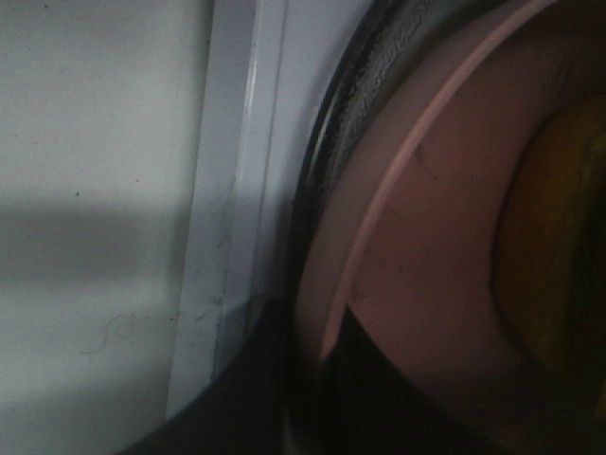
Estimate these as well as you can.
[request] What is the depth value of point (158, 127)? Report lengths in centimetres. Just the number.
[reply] 16
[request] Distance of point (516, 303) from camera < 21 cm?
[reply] Yes
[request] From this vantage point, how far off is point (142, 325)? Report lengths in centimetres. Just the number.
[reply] 16
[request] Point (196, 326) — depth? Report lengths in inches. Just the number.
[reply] 5
